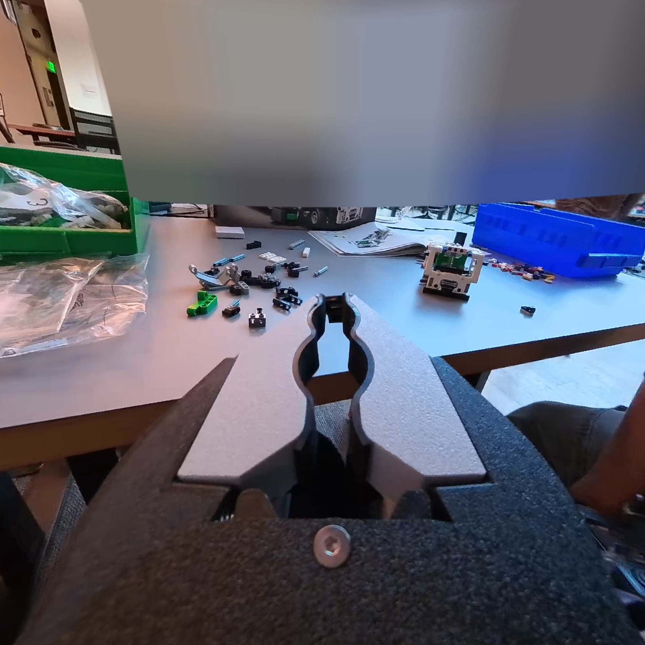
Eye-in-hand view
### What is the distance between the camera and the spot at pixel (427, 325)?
The spot at pixel (427, 325) is at a depth of 34.5 centimeters.

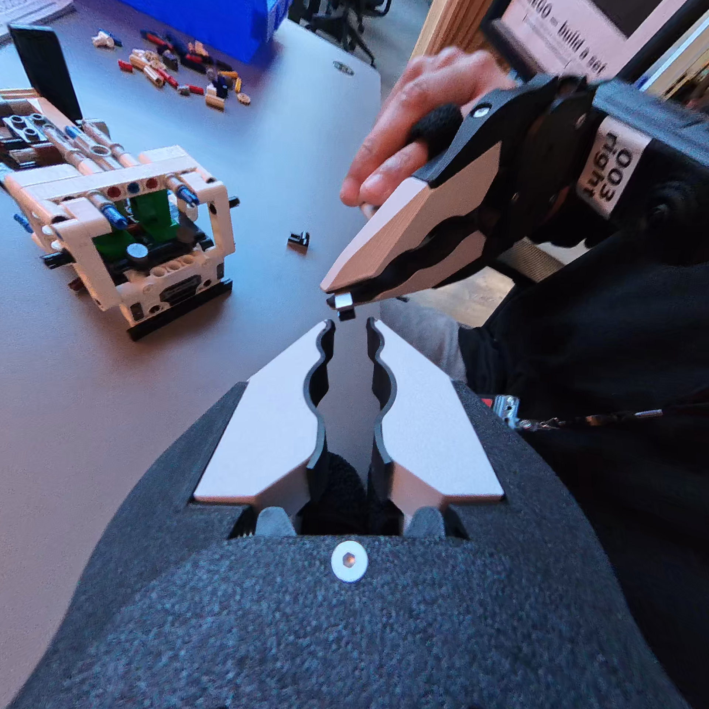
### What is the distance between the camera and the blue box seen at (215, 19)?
The blue box seen at (215, 19) is at a depth of 31.8 centimeters.

